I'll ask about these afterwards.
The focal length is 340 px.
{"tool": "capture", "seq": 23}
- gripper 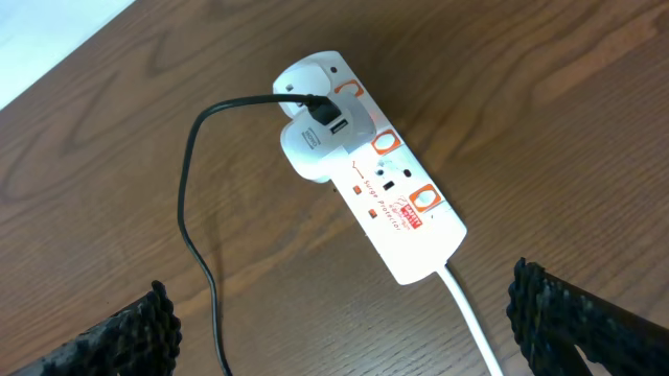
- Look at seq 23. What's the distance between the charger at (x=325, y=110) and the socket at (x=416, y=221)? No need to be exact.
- 11 cm
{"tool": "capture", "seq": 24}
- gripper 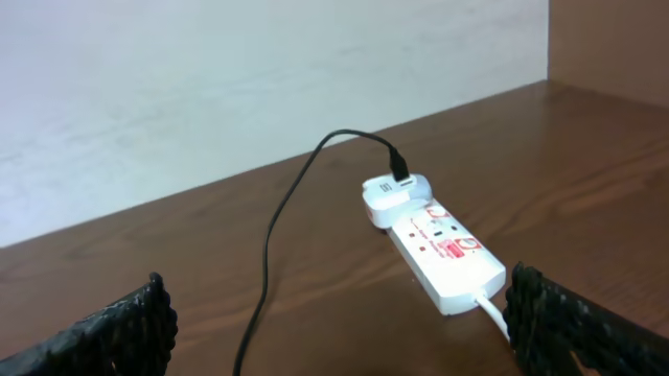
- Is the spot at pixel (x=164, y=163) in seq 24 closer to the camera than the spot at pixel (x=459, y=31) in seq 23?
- no
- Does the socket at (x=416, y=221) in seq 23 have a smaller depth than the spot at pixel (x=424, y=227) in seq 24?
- yes
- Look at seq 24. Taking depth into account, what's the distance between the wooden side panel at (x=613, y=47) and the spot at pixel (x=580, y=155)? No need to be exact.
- 23 cm
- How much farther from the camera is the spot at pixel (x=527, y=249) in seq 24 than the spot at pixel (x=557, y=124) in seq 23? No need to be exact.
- 5 cm
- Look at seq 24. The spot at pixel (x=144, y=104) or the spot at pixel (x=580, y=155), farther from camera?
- the spot at pixel (x=144, y=104)
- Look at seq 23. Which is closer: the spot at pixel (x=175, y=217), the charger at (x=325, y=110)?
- the charger at (x=325, y=110)
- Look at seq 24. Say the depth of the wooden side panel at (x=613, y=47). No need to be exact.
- 52 cm
